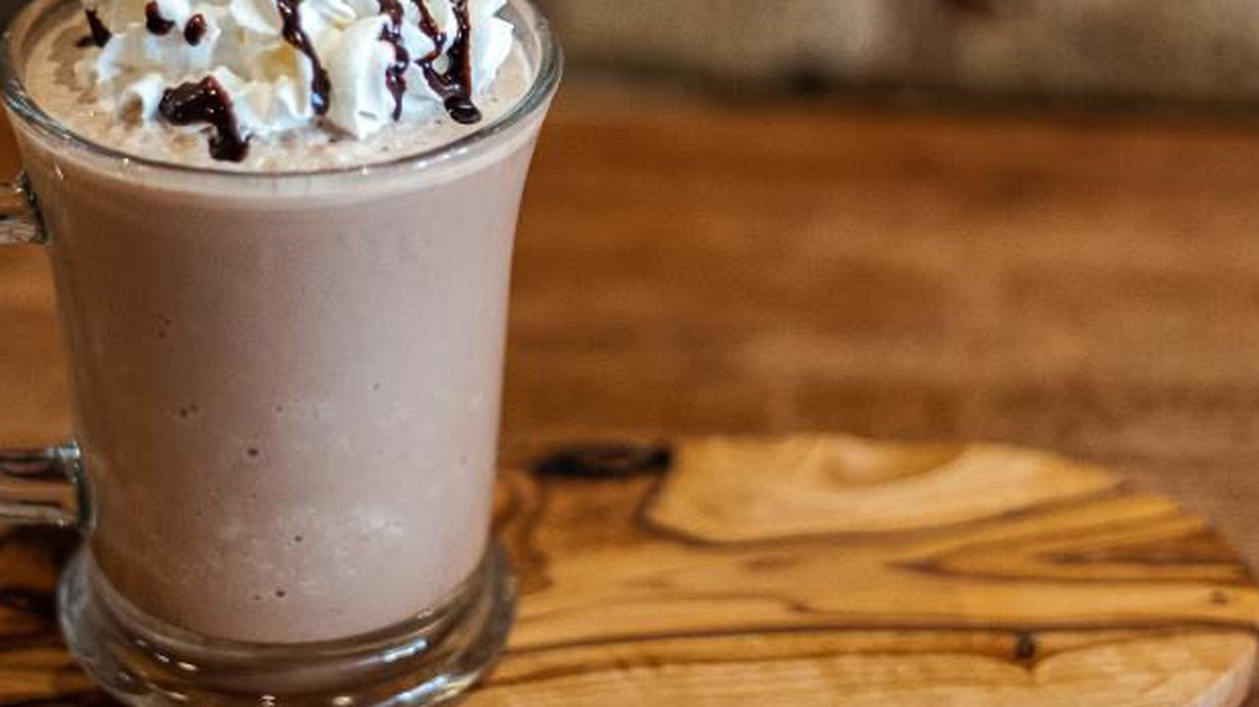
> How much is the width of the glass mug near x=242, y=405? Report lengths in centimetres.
Around 11.2 centimetres, I'd say.
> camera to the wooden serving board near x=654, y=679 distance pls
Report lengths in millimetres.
About 560 millimetres.
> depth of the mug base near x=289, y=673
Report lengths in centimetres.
Roughly 55.7 centimetres.
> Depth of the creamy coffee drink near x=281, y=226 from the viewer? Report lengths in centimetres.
That's 51.9 centimetres.
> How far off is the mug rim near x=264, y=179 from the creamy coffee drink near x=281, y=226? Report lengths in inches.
It's about 0.4 inches.
